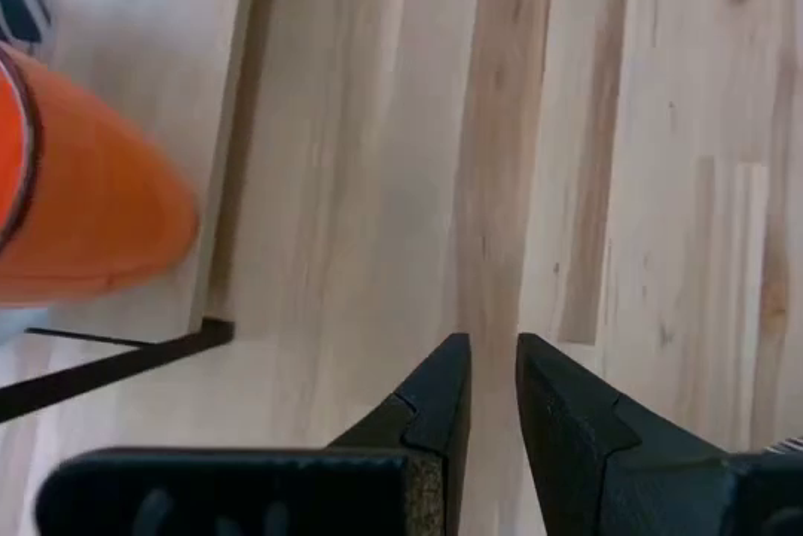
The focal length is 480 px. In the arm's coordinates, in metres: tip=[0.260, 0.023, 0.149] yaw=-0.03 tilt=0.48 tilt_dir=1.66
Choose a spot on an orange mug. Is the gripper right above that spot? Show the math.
Orange mug: at (86, 216)
Going straight down, the gripper lands at: (493, 342)
Error right in the picture: about -0.133 m
Error up in the picture: about 0.043 m
Picture right, in the arm's axes = (cos(yaw), sin(yaw)) = (cos(-0.03), sin(-0.03)) = (1.000, -0.030)
Picture up, in the arm's axes = (-sin(yaw), cos(yaw)) = (0.030, 1.000)
Move = error right * picture right + error up * picture up = -0.133 * (1.000, -0.030) + 0.043 * (0.030, 1.000) = (-0.132, 0.047) m
Goal = tip + move = (0.260, 0.023) + (-0.132, 0.047) = (0.128, 0.070) m
Distance to move = sqrt((-0.132)^2 + 0.047^2) = 0.140 m
Lined up (within 0.02 m)? 0.140 >= 0.02, so no
